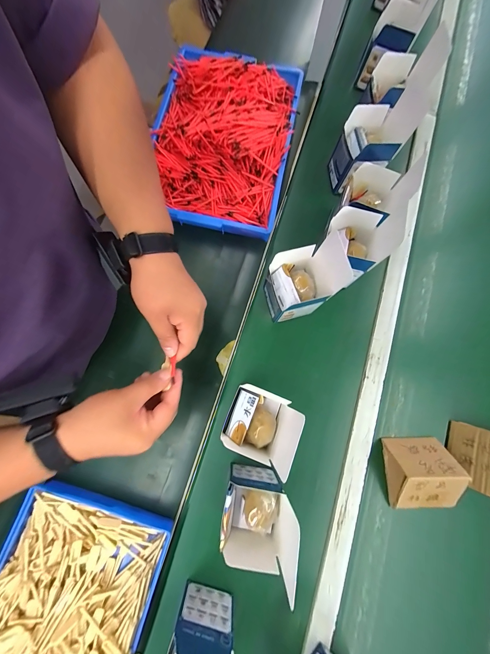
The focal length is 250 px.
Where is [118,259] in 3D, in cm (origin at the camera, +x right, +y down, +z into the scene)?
(-15.1, -8.1, 30.3)

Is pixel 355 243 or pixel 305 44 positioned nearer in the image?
pixel 355 243

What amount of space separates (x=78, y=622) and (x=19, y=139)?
1.947 ft

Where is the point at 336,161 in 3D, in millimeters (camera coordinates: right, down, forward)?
(200, -362, 556)

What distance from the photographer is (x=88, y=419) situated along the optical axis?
10.50 inches

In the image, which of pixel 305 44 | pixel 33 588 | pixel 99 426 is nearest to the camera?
pixel 99 426

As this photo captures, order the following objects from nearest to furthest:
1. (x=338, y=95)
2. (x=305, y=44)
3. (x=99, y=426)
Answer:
(x=99, y=426) < (x=338, y=95) < (x=305, y=44)

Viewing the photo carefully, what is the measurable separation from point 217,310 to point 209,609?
46.9 centimetres

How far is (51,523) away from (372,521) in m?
0.531

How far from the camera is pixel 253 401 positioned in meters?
0.396

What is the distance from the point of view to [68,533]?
38.9 cm

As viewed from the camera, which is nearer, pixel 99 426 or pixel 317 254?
pixel 99 426

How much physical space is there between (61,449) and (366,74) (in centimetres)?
94.2

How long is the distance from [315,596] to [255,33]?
1571 mm

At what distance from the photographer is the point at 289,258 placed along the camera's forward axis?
0.431 metres

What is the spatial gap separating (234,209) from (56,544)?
64.0 cm

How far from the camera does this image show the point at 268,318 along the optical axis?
559mm

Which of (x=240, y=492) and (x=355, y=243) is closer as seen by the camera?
(x=240, y=492)

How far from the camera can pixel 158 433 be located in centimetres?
28.9

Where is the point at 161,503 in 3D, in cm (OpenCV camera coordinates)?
(-14.5, 30.6, 44.2)

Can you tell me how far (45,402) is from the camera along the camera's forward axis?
268mm

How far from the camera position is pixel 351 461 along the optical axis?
0.464 meters

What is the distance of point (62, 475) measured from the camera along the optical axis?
1.437 feet
